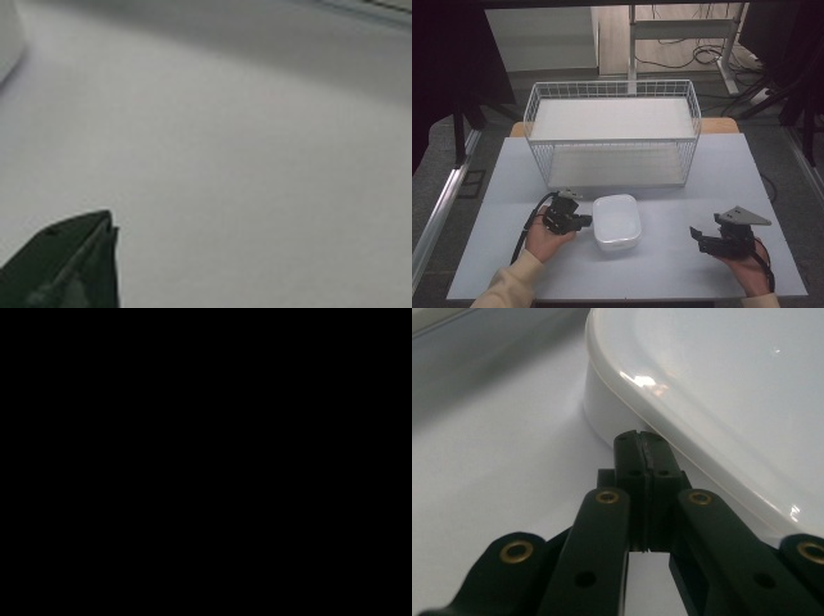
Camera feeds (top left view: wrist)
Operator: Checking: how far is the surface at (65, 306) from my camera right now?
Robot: 0.079 metres.
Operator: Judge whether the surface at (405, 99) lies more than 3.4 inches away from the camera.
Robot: Yes.
